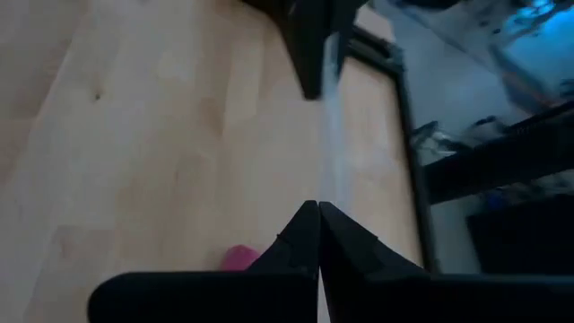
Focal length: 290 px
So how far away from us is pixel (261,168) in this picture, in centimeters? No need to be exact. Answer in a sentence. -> Looking through the camera, pixel (261,168) is about 37 centimeters away.
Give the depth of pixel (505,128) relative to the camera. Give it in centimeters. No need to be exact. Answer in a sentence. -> The distance between the lens and pixel (505,128) is 264 centimeters.
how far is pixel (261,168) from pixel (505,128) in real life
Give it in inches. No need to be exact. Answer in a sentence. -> The vector from pixel (505,128) to pixel (261,168) has a length of 120 inches.
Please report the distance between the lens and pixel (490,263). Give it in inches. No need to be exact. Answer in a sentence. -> Looking through the camera, pixel (490,263) is about 71 inches away.
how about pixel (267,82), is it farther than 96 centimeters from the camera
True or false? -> False.
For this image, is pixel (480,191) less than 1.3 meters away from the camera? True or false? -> True.
